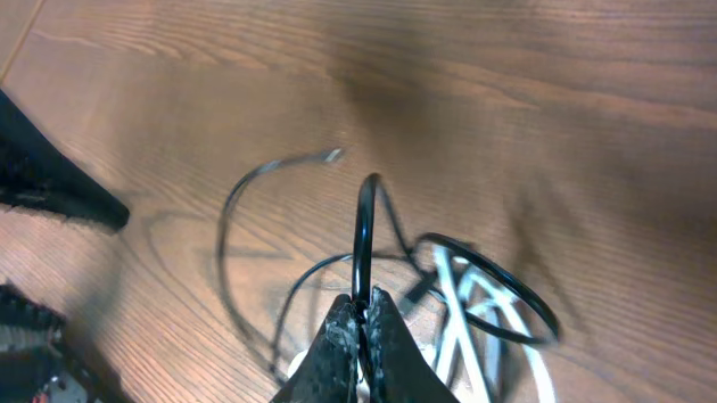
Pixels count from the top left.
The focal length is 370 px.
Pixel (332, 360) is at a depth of 6.5 centimeters.
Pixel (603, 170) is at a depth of 25.4 centimeters.
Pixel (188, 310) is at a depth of 37.3 centimeters.
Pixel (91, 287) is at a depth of 44.6 centimeters.
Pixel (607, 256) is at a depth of 24.1 centimeters.
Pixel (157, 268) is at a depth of 40.7 centimeters.
